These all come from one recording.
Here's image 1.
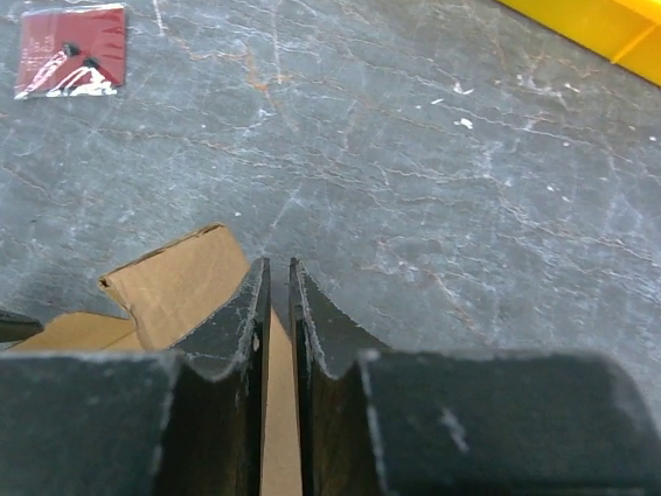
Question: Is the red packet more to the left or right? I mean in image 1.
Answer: Left.

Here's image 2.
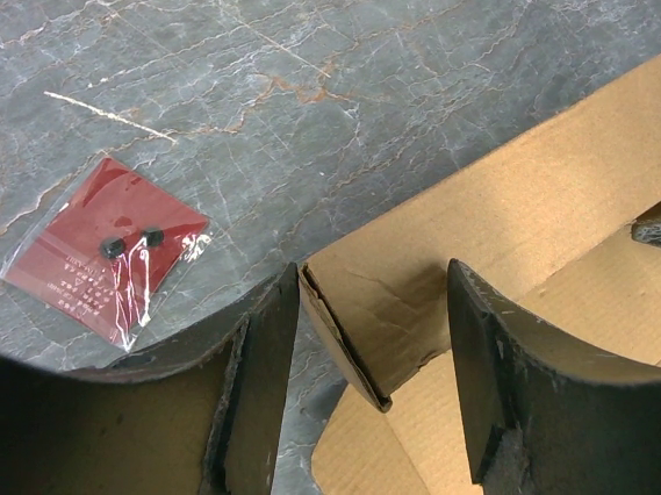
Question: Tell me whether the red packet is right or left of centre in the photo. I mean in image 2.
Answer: Left.

